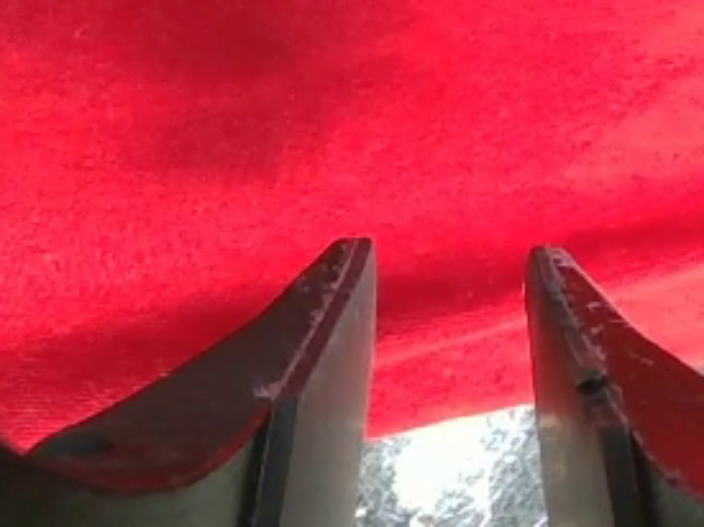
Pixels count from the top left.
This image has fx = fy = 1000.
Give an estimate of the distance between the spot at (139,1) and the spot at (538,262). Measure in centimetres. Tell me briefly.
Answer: Straight line: 6.3 centimetres.
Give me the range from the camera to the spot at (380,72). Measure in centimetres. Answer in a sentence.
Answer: The depth is 15.2 centimetres.
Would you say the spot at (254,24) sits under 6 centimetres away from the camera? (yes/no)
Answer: no
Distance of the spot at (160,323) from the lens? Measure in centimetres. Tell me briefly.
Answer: Around 17.2 centimetres.
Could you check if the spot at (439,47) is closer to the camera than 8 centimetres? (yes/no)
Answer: no
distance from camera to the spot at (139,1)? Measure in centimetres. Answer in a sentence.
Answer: It's 13.0 centimetres away.
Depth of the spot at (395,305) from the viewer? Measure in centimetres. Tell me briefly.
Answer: Maybe 18.6 centimetres.
